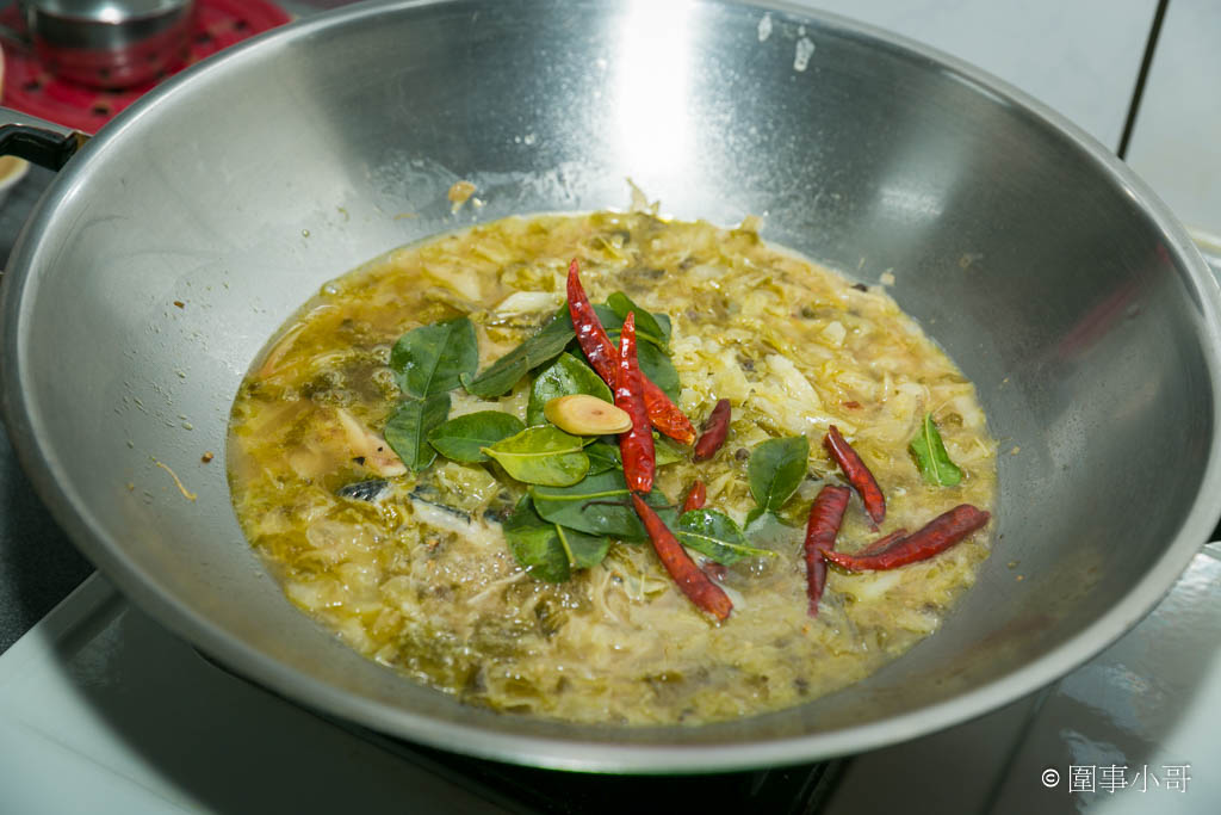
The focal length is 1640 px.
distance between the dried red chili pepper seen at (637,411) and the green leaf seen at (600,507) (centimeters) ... 4
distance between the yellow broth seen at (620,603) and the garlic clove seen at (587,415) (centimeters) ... 6
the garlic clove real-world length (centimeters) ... 3
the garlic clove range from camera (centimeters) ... 54
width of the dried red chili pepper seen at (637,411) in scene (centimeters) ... 1
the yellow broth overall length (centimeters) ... 26
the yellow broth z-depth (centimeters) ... 52
